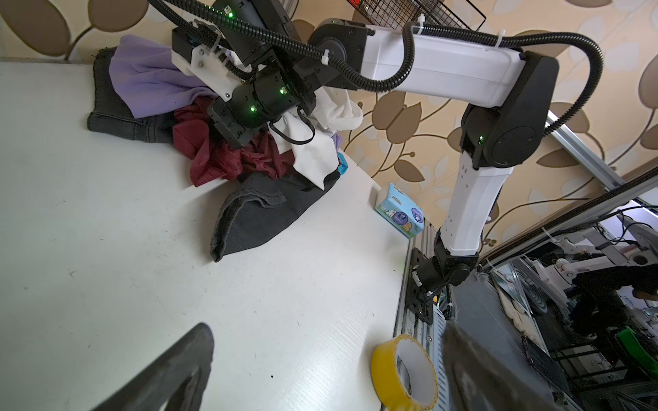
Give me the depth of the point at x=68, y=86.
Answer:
About 35.1 centimetres from the camera.
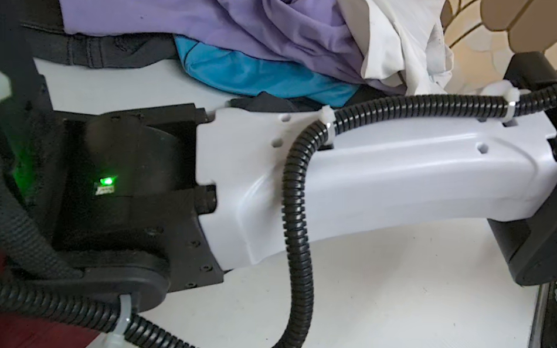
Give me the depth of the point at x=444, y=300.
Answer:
About 39.2 centimetres from the camera.
